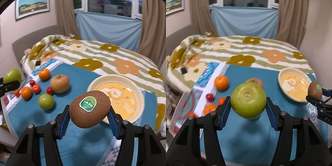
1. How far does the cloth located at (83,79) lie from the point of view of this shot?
Around 345 millimeters.
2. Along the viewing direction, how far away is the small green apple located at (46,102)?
Approximately 221 millimeters.
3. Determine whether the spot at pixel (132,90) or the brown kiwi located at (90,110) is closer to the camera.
The closer one is the brown kiwi located at (90,110).
